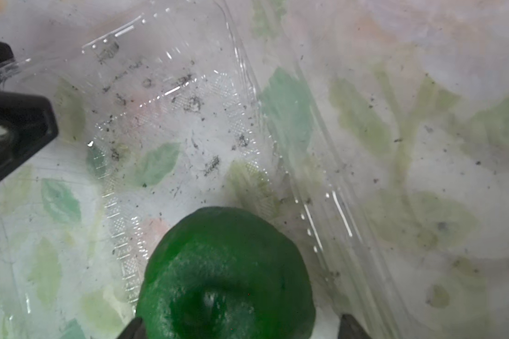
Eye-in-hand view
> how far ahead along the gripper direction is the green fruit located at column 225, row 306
It's 0.6 in.
